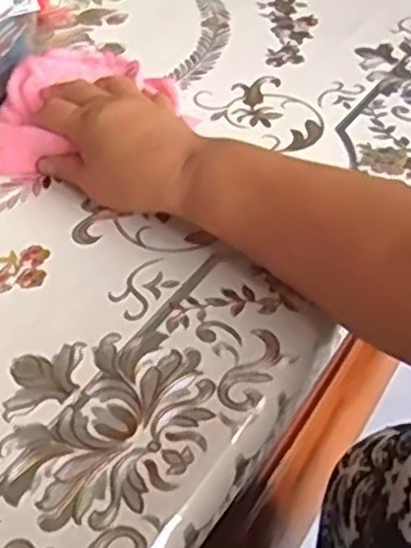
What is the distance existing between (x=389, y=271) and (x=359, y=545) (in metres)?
0.153

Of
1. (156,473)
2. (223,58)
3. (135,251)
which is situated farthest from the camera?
(223,58)

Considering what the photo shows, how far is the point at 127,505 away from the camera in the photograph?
0.337m

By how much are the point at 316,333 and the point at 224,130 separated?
7.44 inches

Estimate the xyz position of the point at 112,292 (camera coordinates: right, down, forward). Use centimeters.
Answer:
(-5.2, 1.0, 42.7)

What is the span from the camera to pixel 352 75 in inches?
23.81

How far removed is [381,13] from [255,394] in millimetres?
441

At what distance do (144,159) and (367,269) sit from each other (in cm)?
15.0

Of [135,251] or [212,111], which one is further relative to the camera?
[212,111]

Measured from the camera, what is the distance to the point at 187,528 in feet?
1.103

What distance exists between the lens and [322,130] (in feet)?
1.801

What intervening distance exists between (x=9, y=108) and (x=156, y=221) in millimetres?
153

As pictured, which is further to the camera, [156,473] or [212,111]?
[212,111]

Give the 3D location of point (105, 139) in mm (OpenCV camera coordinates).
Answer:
(-60, -81, 443)

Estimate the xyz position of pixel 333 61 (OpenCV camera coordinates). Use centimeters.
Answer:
(11.0, -18.1, 62.2)

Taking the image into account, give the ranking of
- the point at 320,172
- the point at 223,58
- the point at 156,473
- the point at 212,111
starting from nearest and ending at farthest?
the point at 156,473, the point at 320,172, the point at 212,111, the point at 223,58

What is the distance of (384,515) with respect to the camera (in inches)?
15.59

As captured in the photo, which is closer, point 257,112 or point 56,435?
point 56,435

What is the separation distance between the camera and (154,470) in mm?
350

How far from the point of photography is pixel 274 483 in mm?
555

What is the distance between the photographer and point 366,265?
14.07 inches

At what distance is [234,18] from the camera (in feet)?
2.189

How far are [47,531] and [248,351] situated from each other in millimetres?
132
